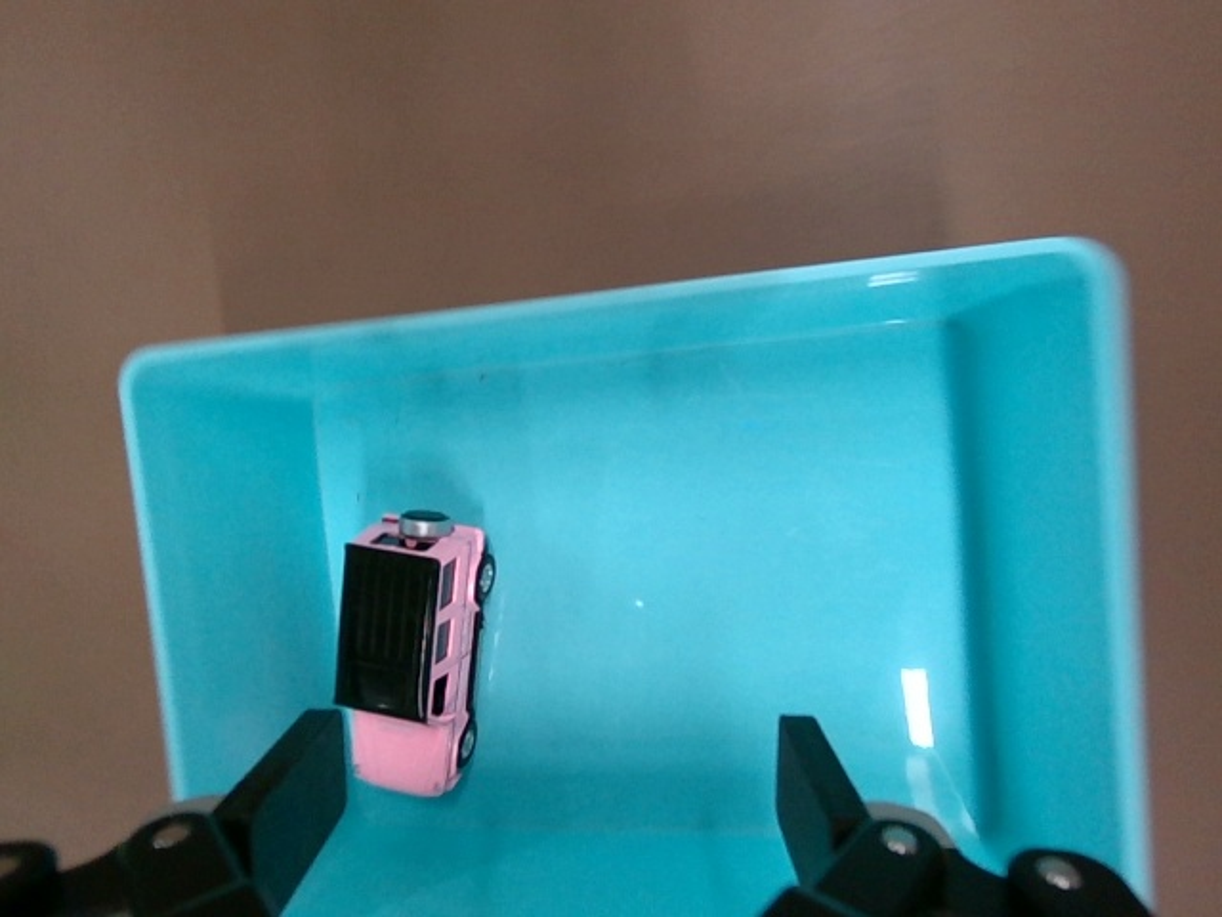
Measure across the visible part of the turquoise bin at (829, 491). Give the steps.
Real size ≈ 31.4 cm
Edge pixels: (151, 609), (1132, 567)
Size in the image = √((1132 − 151)² + (609 − 567)²) = 982 px
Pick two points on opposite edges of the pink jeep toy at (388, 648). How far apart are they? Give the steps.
Real size ≈ 5.5 cm
Edge pixels: (339, 643), (475, 658)
Size in the image = √((475 − 339)² + (658 − 643)²) = 137 px
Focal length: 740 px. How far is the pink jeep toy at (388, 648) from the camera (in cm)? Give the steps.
Distance from the camera = focal length × real size / size in the image = 740 × 5.5 / 137 = 29.7 cm
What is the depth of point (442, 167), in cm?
31.3
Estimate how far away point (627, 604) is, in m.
0.31
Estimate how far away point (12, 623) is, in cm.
36.9
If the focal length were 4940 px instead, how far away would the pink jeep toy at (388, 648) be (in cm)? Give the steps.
Distance from the camera = focal length × real size / size in the image = 4940 × 5.5 / 137 = 198.3 cm
